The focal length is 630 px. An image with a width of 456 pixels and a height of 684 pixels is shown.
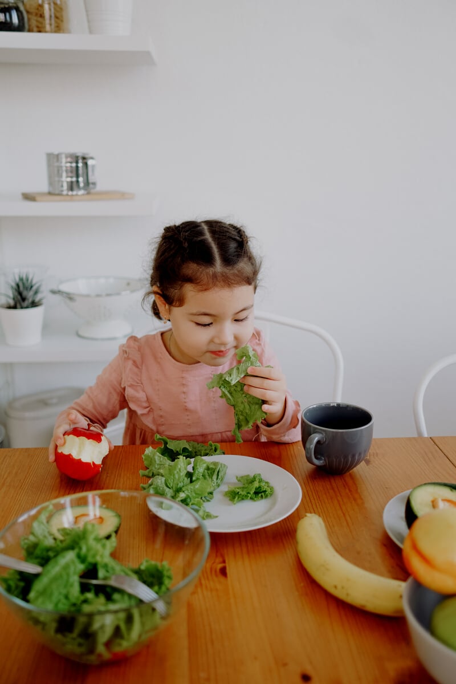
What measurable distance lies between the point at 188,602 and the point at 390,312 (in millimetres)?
1930

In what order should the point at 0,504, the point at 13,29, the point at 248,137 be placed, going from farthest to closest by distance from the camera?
the point at 248,137
the point at 13,29
the point at 0,504

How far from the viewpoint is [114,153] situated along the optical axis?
7.51 ft

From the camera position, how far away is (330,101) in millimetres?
2279

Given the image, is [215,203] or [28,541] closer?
[28,541]

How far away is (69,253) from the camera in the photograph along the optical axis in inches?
93.8

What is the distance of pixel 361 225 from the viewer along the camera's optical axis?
241 cm

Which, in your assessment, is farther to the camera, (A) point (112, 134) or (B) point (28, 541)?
(A) point (112, 134)

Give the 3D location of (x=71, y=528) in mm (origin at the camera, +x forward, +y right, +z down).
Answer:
(771, -191, 228)

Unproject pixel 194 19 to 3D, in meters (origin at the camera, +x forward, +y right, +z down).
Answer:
(2.17, -0.11, -1.11)

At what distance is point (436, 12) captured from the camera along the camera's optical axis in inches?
86.7

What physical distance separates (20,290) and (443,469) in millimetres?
1569

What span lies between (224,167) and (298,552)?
69.3 inches

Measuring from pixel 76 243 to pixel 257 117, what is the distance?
815 millimetres

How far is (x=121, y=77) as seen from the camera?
7.27 ft

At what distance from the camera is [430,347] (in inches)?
100

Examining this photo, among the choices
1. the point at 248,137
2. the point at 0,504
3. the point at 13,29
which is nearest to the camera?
the point at 0,504

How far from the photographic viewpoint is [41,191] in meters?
2.29

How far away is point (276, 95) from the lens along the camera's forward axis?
227cm

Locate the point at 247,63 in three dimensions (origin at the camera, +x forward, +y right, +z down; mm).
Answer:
(2230, 68, -986)

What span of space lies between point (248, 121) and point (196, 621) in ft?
6.33

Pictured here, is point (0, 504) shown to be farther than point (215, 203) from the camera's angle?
No

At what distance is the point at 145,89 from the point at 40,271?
2.46 feet
